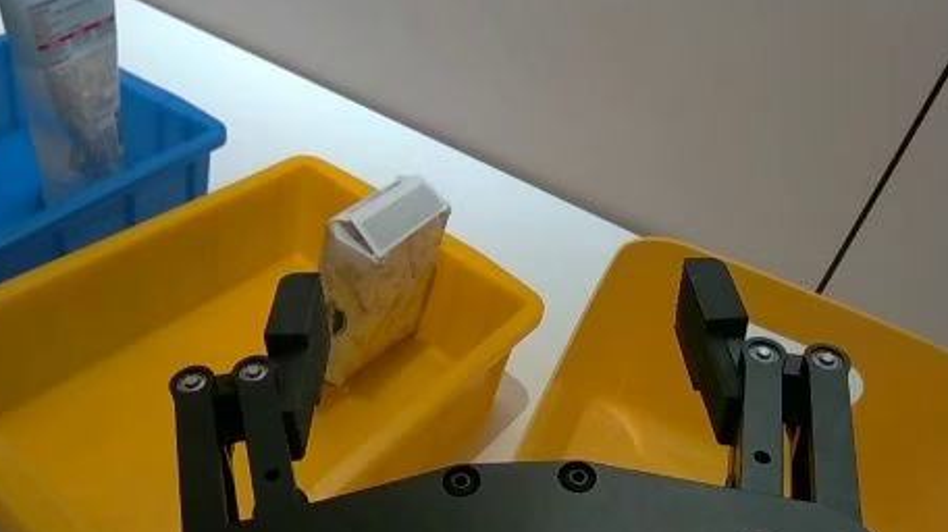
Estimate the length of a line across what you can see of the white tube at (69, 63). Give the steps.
Physical span ≈ 5.2 cm
Edge pixels: (18, 76), (117, 52)
Apparent span = √((117 - 18)² + (76 - 52)²) = 102 px
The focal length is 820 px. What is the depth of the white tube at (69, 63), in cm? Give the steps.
Distance = focal length × physical span / apparent span = 820 × 5.2 / 102 = 41.8 cm
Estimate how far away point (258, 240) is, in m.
0.485
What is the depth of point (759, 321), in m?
0.405
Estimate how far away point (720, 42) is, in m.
0.531
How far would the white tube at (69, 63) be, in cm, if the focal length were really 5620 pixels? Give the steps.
Distance = focal length × physical span / apparent span = 5620 × 5.2 / 102 = 286.5 cm
